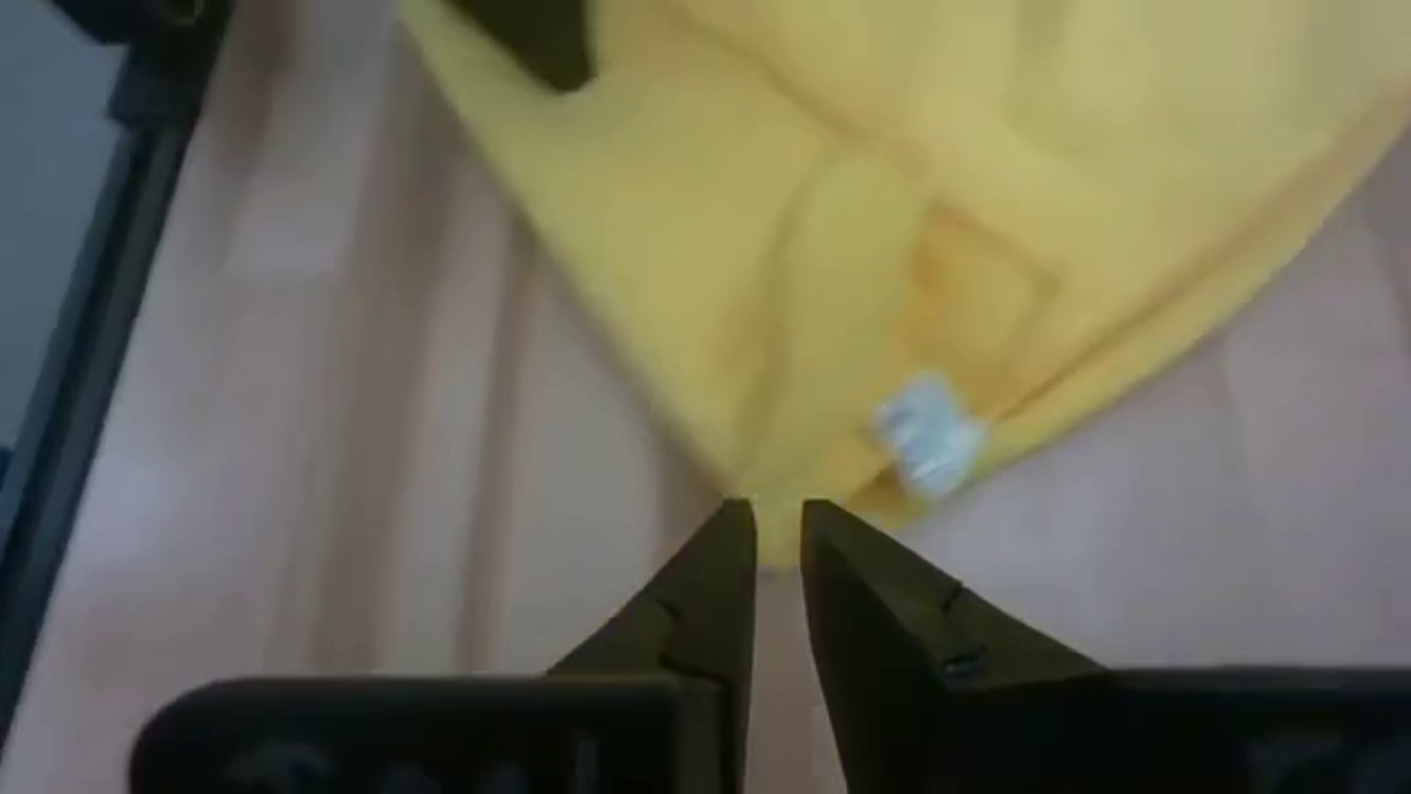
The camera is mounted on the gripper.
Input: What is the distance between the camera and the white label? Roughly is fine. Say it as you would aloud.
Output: sixteen centimetres
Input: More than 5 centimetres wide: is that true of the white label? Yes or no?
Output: no
